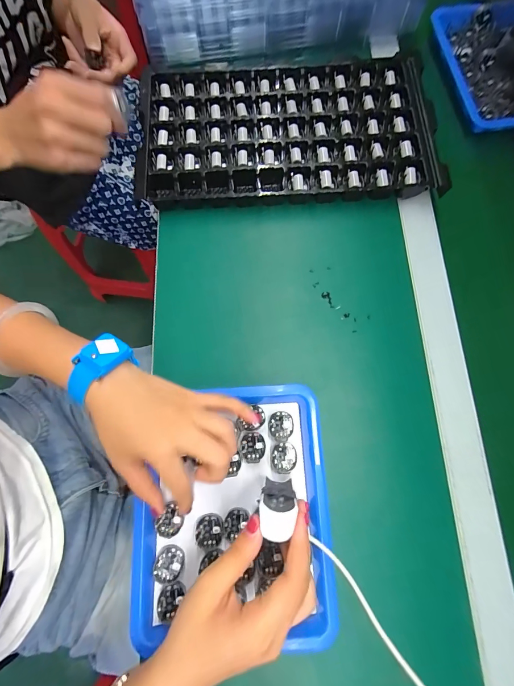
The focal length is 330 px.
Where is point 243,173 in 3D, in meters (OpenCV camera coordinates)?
(-0.016, -0.203, 0.391)

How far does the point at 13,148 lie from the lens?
1.077 ft

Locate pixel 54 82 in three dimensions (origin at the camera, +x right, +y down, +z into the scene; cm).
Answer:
(-18.6, -24.0, 29.9)

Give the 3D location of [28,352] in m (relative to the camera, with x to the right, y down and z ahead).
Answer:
(-0.197, 0.008, 0.281)

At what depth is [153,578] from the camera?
292 mm

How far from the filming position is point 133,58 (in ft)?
1.414

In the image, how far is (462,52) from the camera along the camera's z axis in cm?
46.3

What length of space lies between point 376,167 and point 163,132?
26.4 cm

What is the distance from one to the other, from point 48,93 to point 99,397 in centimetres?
28.4

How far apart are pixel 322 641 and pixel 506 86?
2.207 ft

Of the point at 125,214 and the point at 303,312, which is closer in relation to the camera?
the point at 303,312

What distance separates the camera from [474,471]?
320 millimetres

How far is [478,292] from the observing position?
72.8 cm

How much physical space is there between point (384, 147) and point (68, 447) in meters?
0.518

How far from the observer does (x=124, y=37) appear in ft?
1.417

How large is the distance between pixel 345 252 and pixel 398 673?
0.401 meters

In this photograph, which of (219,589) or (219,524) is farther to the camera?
(219,524)

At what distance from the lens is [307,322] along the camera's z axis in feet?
1.200

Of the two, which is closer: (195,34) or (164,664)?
(164,664)

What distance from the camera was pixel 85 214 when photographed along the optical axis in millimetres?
608

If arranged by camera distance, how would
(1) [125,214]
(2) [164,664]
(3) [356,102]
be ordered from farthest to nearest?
(1) [125,214]
(3) [356,102]
(2) [164,664]

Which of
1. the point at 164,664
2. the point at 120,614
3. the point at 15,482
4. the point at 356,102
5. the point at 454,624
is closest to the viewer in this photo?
the point at 164,664

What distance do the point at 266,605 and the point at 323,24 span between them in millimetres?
638
